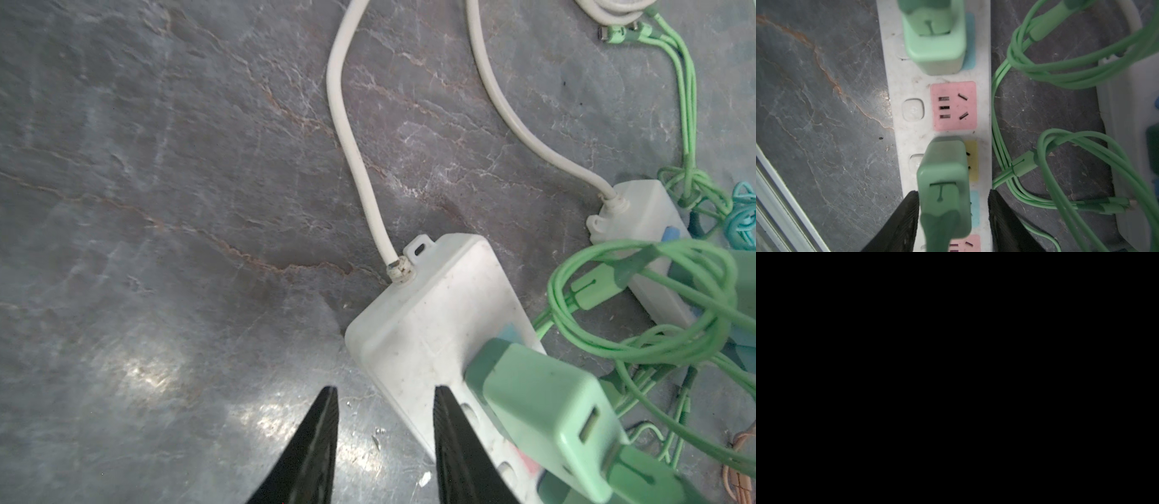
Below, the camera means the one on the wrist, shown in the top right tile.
1. Forward gap along the gripper's pointing direction between gripper tips and the pink socket @ (953,105)? Roughly is fine.
0.04 m
2. Measure how far the lighter green adapter @ (935,44) is from the gripper's fingertips. Roughly is fine.
0.09 m
3. What's the tool-frame vertical offset between the gripper's line and the pink socket @ (953,105)? Roughly is fine.
Up 0.05 m
